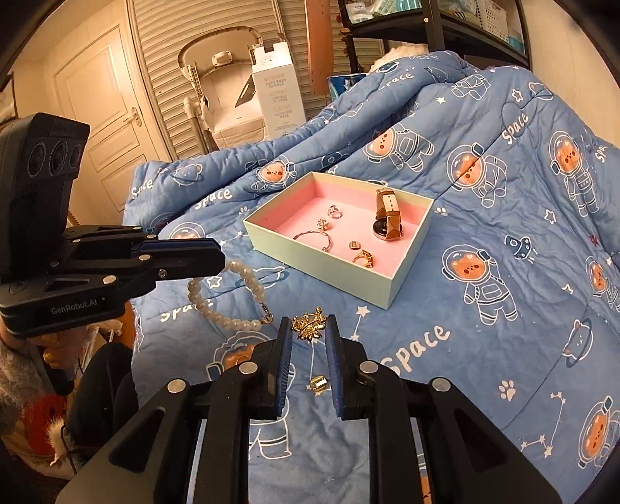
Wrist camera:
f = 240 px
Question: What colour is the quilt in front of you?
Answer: The quilt is blue.

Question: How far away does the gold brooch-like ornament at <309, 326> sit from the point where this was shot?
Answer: About 12.5 cm.

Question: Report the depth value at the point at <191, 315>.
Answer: About 25.3 cm.

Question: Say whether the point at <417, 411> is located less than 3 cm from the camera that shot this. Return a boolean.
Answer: False

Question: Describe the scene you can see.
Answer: An open box holding a watch and several small pieces of jewellery sits on a quilt printed with cartoon astronauts. In front of it, your gripper's jaws are by a gold ornament, while another gripper on the left holds a beaded bracelet. A door, a shuttered surface and a shelf are visible in the background.

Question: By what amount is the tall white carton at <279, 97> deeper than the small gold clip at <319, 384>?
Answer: About 34.4 cm.

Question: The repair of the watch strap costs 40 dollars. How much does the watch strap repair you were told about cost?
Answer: 40 dollars

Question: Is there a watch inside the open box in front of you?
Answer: Yes, there is.

